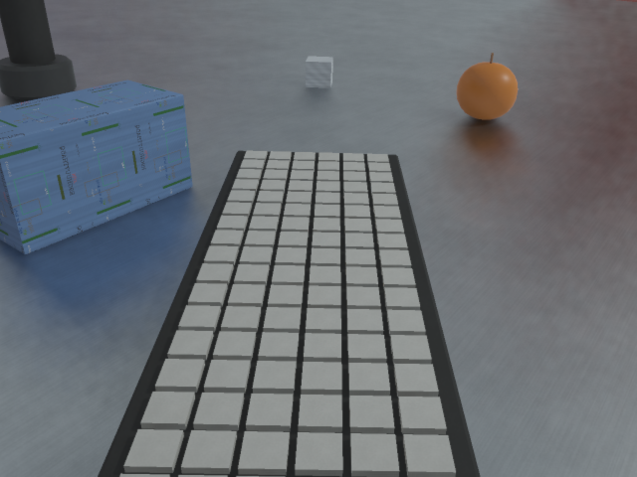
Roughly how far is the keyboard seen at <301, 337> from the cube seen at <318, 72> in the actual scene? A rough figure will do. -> about 49 cm
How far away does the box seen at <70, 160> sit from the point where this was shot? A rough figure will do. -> about 35 cm
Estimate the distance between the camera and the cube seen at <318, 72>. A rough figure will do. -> about 69 cm
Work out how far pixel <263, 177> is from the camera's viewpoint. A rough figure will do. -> about 42 cm
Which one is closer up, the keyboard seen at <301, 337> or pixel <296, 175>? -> the keyboard seen at <301, 337>
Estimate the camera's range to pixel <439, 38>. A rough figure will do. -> about 101 cm
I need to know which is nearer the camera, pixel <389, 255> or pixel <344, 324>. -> pixel <344, 324>
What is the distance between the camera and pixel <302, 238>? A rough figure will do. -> about 33 cm
